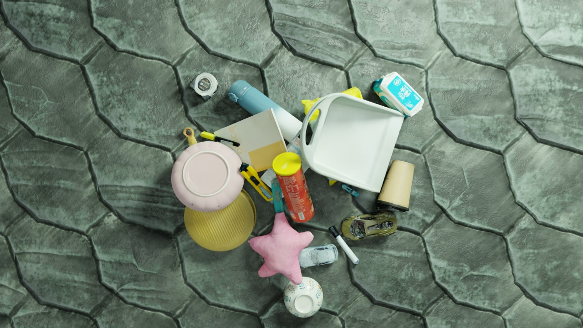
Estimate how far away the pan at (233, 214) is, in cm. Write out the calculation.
Opposite edges: (182, 131), (256, 216)
Real size across the line of sight ≈ 31.0 cm
Size in the image = √((256 - 182)² + (216 - 131)²) = 113 px
Focal length ≈ 420 px
Distance from the camera = focal length × real size / size in the image = 420 × 31.0 / 113 = 115.2 cm
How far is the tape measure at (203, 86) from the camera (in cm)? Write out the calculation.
Opposite edges: (196, 76), (214, 93)
Real size across the line of sight ≈ 6.8 cm
Size in the image = √((214 - 196)² + (93 - 76)²) = 25 px
Distance from the camera = focal length × real size / size in the image = 420 × 6.8 / 25 = 114.2 cm
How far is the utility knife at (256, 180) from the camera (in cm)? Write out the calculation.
Opposite edges: (241, 164), (272, 201)
Real size across the line of sight ≈ 13.0 cm
Size in the image = √((272 - 241)² + (201 - 164)²) = 48 px
Distance from the camera = focal length × real size / size in the image = 420 × 13.0 / 48 = 113.8 cm
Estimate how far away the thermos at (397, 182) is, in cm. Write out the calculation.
Opposite edges: (398, 160), (391, 209)
Real size across the line of sight ≈ 13.6 cm
Size in the image = √((398 - 391)² + (209 - 160)²) = 49 px
Distance from the camera = focal length × real size / size in the image = 420 × 13.6 / 49 = 116.6 cm
